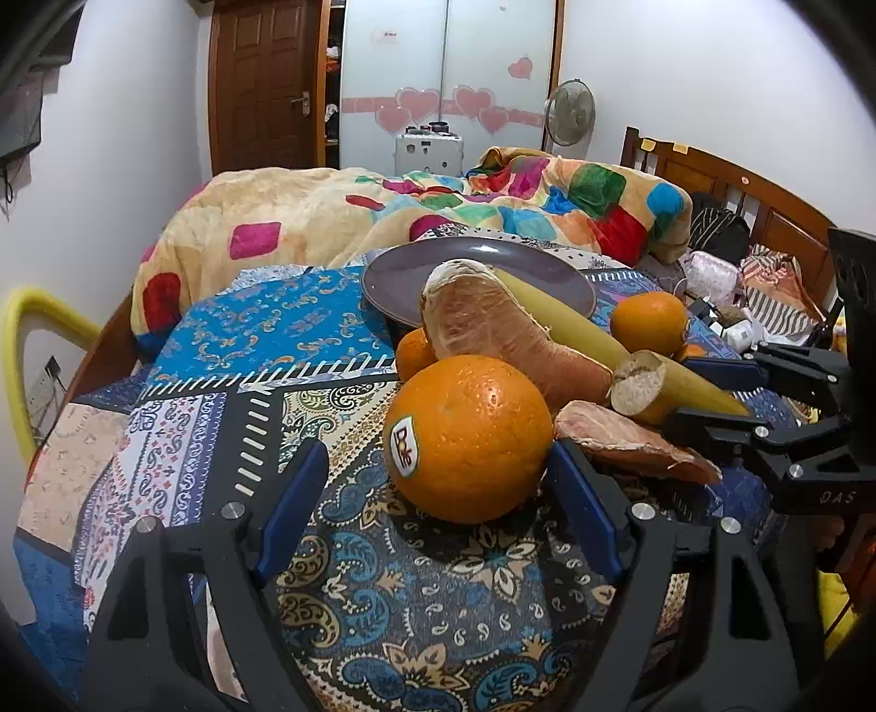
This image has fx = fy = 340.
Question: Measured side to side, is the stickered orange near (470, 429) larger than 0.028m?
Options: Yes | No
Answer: Yes

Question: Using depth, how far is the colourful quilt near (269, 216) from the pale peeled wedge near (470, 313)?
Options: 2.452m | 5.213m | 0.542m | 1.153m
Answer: 0.542m

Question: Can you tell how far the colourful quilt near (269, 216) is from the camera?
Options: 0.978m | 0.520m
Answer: 0.520m

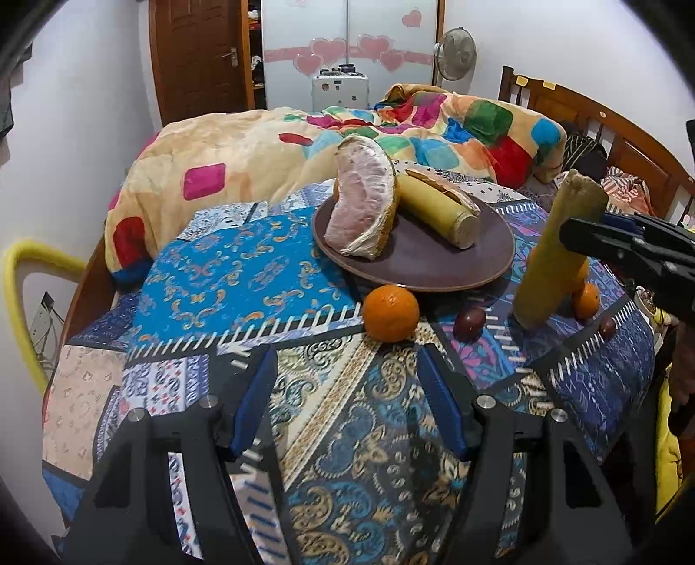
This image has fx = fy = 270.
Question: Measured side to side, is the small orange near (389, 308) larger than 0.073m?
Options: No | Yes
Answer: No

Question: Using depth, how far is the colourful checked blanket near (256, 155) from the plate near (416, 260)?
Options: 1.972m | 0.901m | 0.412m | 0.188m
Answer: 0.412m

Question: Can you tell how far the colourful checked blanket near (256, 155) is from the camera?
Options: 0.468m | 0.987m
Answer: 0.468m

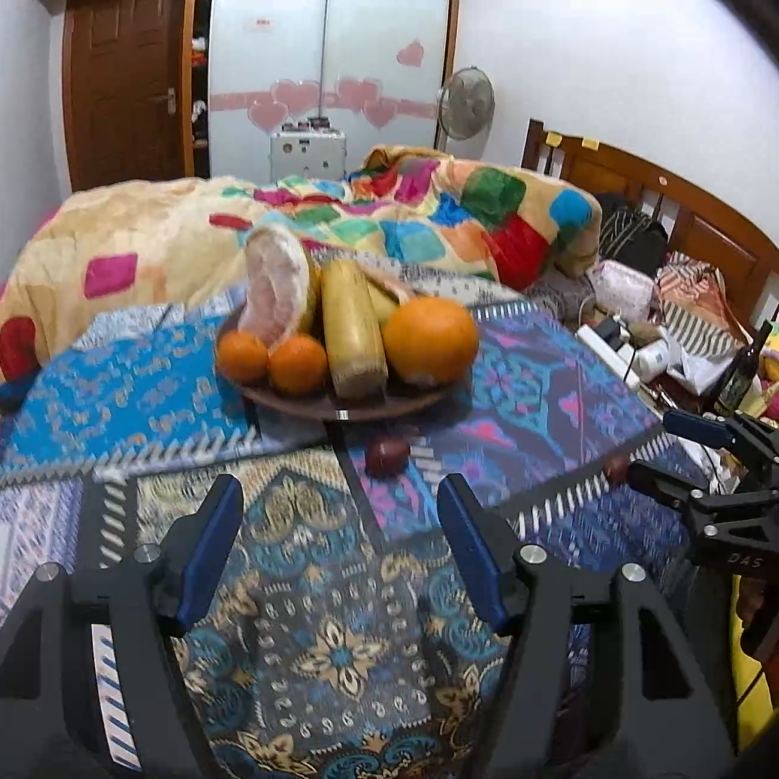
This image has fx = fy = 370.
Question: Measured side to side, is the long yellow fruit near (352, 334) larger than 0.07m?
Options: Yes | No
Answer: No

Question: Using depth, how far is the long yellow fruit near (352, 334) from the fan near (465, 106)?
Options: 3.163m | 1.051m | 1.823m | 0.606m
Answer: 1.823m

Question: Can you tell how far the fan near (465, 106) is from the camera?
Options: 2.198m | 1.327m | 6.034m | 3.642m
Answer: 1.327m

